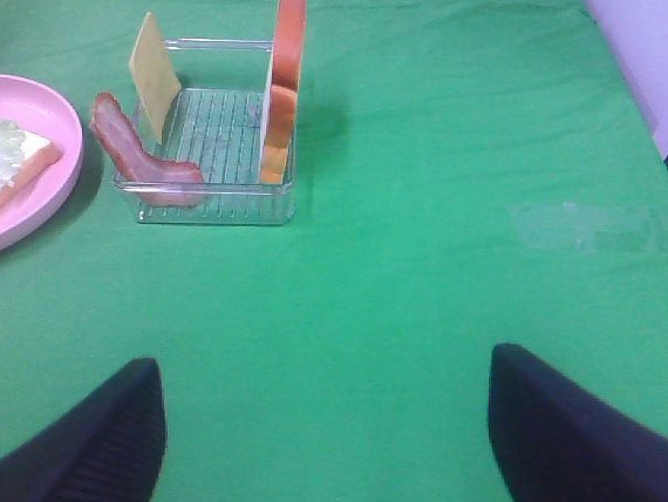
<question>What distance is the spot at (597, 74) from the camera at?
A. 612 millimetres
B. 1696 millimetres
C. 1019 millimetres
D. 2824 millimetres</question>
<answer>A</answer>
<question>Depth-wise, the spot at (307, 136) or the spot at (584, 343): which comes first?
A. the spot at (307, 136)
B. the spot at (584, 343)</question>
<answer>B</answer>
<question>Kindly provide the distance between the spot at (491, 204) and the spot at (307, 136).
A. 173 millimetres
B. 858 millimetres
C. 503 millimetres
D. 295 millimetres</question>
<answer>A</answer>
<question>Depth estimate for the spot at (491, 204), please.
A. 492 millimetres
B. 287 millimetres</question>
<answer>A</answer>
<question>camera to the spot at (36, 256) distance pls
A. 434 millimetres
B. 202 millimetres</question>
<answer>A</answer>
<question>Quick one: depth of the spot at (170, 201)?
A. 456 millimetres
B. 858 millimetres
C. 243 millimetres
D. 129 millimetres</question>
<answer>A</answer>
<question>Between the spot at (597, 74) and the spot at (339, 184), how far is it?
A. 315 millimetres
B. 76 millimetres
C. 155 millimetres
D. 37 millimetres</question>
<answer>A</answer>
<question>Distance of the spot at (170, 201) relative to the spot at (584, 343)?
A. 171 millimetres
B. 321 millimetres</question>
<answer>B</answer>
